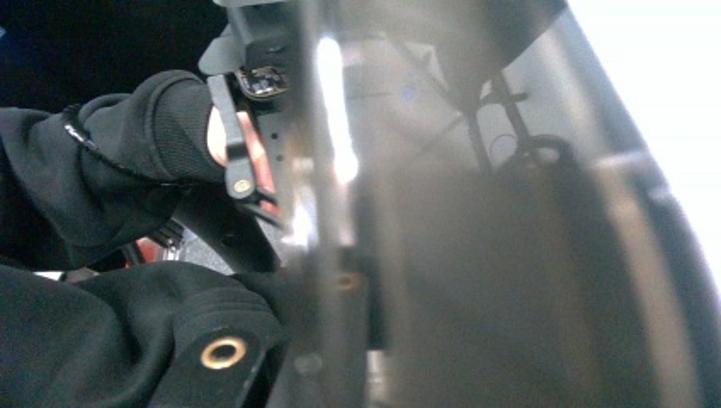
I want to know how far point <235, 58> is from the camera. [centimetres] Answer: 14.8 centimetres
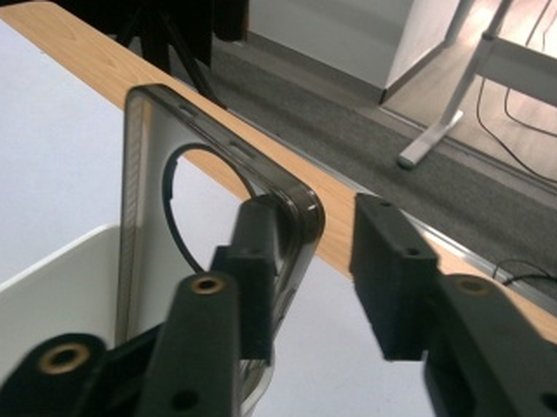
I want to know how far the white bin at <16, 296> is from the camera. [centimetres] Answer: 14.6 centimetres
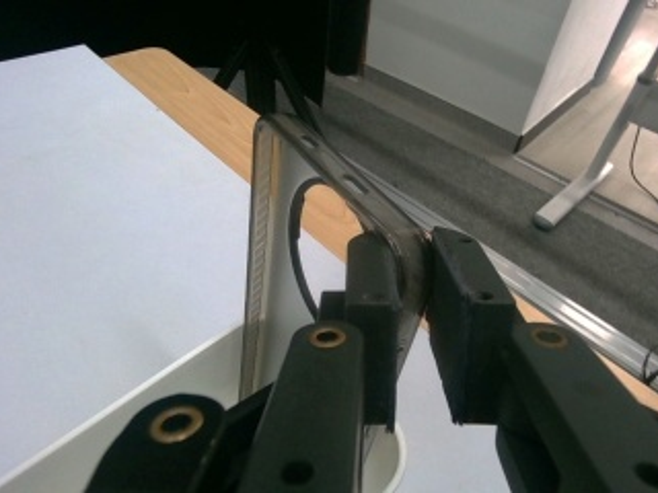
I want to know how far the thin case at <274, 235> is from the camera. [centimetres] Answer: 17.3 centimetres
